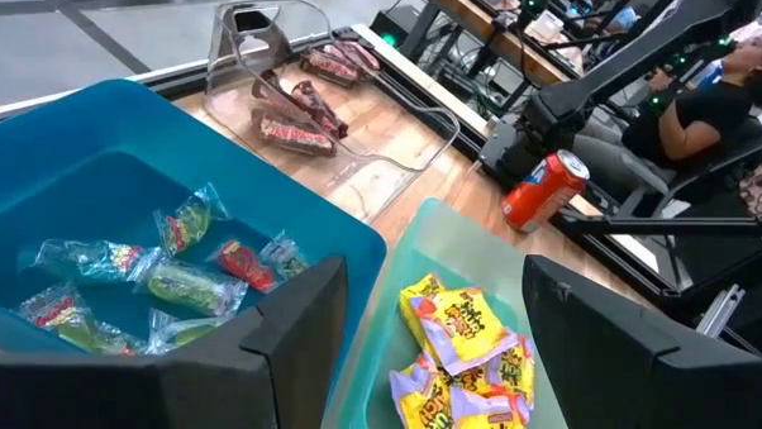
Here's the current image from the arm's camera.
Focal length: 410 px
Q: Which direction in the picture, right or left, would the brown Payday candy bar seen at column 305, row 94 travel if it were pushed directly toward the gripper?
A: right
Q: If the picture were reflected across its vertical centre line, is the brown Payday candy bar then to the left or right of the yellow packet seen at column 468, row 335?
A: right
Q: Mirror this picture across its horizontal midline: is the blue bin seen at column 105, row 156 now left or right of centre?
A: left
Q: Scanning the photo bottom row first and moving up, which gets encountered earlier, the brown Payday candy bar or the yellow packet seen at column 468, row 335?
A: the yellow packet
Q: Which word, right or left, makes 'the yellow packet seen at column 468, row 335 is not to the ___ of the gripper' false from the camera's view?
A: right
